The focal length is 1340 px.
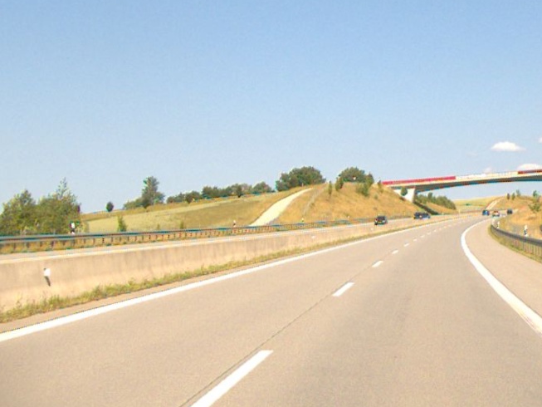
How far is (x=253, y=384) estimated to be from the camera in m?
12.8

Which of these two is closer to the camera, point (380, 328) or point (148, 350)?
point (148, 350)

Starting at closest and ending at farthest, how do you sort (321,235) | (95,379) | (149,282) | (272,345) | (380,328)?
(95,379) < (272,345) < (380,328) < (149,282) < (321,235)

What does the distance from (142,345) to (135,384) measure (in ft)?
12.8

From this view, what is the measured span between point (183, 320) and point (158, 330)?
173cm

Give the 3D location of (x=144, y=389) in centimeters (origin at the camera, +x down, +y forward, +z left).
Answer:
(162, 1245, 113)

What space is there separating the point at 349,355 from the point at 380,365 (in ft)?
3.76

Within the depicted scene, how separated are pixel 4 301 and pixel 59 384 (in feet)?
29.9

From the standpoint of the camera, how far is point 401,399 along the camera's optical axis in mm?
11681

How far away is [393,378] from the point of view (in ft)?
43.7

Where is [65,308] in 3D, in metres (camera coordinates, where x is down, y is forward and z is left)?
(1.72, 23.73, 3.49)

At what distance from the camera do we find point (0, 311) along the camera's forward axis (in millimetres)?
20580

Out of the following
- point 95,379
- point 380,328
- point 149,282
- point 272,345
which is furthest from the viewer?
point 149,282

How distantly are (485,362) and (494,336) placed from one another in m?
3.37

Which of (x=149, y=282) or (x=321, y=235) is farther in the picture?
(x=321, y=235)

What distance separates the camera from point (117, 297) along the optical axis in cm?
2688

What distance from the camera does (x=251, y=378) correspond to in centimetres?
1330

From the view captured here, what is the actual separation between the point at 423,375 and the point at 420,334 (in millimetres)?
4970

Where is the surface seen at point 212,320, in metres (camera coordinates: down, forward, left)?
(1.73, 21.02, 0.89)

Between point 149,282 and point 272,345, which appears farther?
point 149,282

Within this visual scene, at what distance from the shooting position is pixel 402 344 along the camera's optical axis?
16972 millimetres

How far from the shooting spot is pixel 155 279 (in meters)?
32.4

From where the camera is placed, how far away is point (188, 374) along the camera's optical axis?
538 inches
